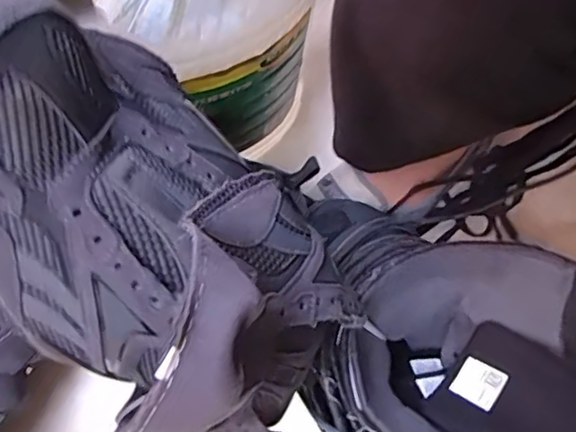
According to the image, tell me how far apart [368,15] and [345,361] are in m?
0.224

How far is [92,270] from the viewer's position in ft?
0.806

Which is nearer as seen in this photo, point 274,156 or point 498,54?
point 498,54

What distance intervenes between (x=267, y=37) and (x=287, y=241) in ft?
0.476

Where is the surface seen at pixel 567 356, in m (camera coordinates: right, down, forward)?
(0.169, 0.084, 0.387)

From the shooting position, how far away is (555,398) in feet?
1.239

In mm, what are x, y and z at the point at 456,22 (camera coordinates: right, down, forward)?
(59, -69, 209)

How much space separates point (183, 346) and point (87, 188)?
0.086 metres

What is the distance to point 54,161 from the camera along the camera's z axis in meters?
0.224

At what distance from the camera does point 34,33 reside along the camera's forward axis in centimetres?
20.9

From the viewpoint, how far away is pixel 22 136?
21.5 cm

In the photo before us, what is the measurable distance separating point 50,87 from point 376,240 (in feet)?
0.944

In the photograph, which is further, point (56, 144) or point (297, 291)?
point (297, 291)

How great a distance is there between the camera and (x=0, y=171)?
217mm

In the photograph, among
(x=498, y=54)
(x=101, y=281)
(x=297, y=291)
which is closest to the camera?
(x=498, y=54)

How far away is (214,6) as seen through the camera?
337mm

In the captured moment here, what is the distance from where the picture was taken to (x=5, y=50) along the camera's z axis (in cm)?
20.2

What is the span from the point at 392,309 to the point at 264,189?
159 mm

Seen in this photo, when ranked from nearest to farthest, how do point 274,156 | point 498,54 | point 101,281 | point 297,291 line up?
point 498,54 < point 101,281 < point 297,291 < point 274,156

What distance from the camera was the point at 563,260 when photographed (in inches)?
15.04

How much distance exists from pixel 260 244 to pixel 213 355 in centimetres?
9.5

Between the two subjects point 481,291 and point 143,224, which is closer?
point 143,224

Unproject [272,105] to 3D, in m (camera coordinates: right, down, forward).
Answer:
(-0.015, -0.099, 0.512)
